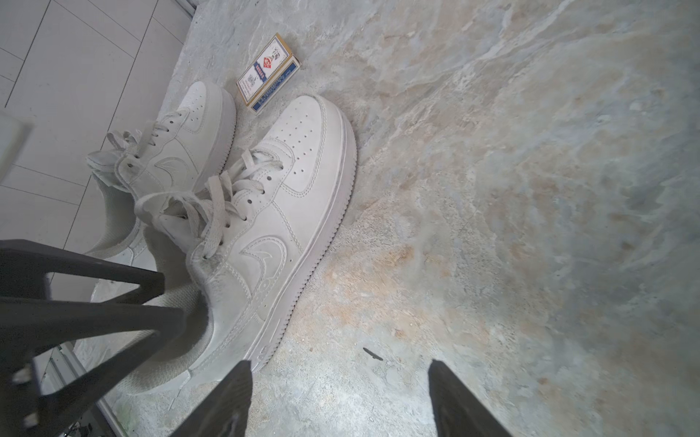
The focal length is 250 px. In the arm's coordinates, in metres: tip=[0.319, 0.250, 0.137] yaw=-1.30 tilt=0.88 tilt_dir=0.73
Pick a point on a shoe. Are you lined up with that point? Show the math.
Shoe: pixel (253, 231)
Spot straight below the gripper: (412, 342)
Offset right in the image ≈ -0.123 m
Offset up in the image ≈ 0.086 m
Image right, in the arm's axes = (cos(yaw), sin(yaw)) = (cos(-1.30), sin(-1.30)) = (0.267, -0.964)
Image up, in the arm's axes = (-sin(yaw), cos(yaw)) = (0.964, 0.267)
Move = offset right × image right + offset up × image up = -0.123 × (0.267, -0.964) + 0.086 × (0.964, 0.267) = (0.050, 0.142) m
Goal = tip + move = (0.319, 0.250) + (0.050, 0.142) = (0.369, 0.392) m
Length of the move = √(0.050² + 0.142²) = 0.151 m
Lined up (within 0.02 m)? 0.151 ≥ 0.02, so no
